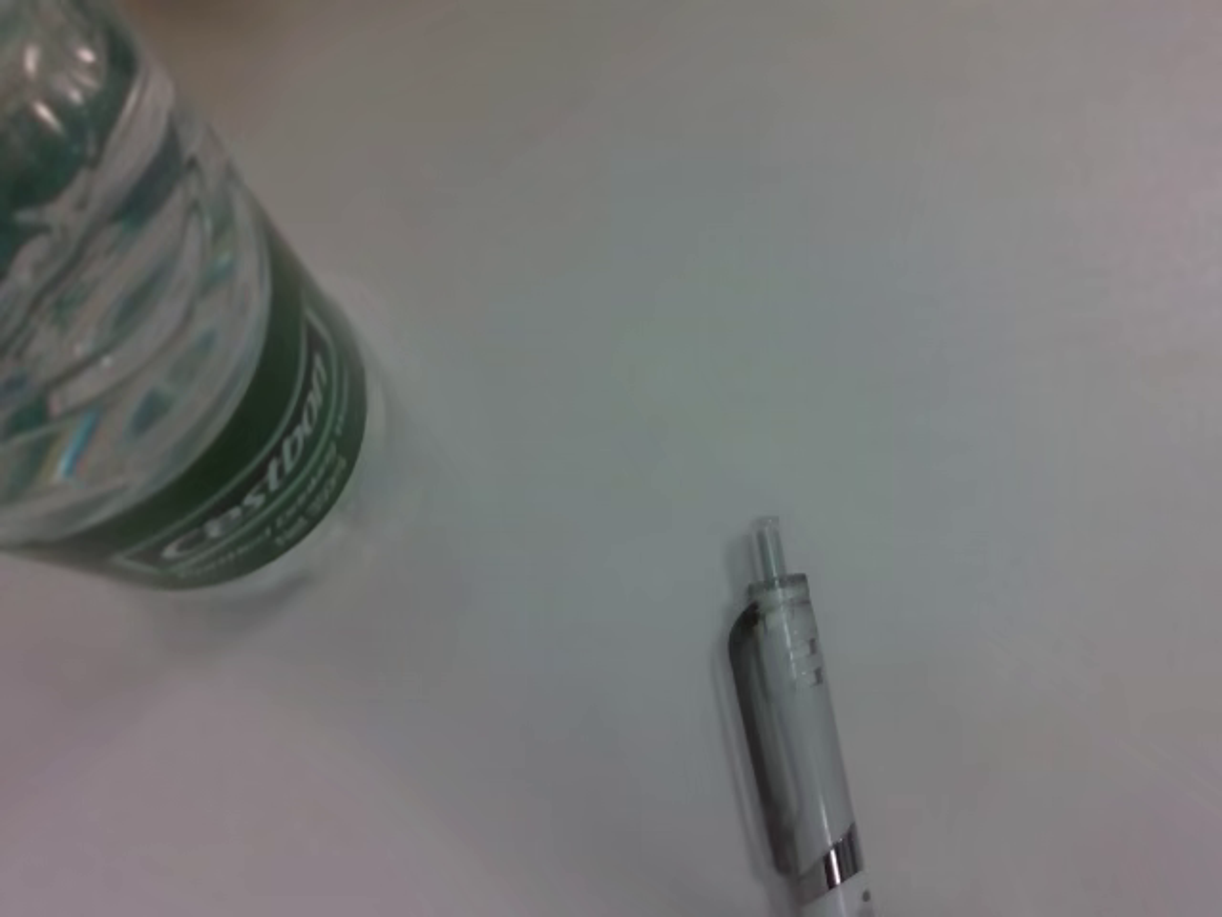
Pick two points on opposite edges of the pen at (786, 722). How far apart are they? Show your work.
Real size ≈ 1.6 cm
Opposite edges: (746, 731), (832, 714)
Apparent size = sqrt((832 - 746)^2 + (731 - 714)^2) = 88 px
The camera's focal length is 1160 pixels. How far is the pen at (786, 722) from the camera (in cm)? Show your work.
Depth = focal length * real size / apparent size = 1160 * 1.6 / 88 = 21.1 cm
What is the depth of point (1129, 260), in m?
0.22
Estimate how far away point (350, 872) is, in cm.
20.7
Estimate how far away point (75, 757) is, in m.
0.21
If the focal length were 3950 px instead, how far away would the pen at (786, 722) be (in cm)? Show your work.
Depth = focal length * real size / apparent size = 3950 * 1.6 / 88 = 71.8 cm
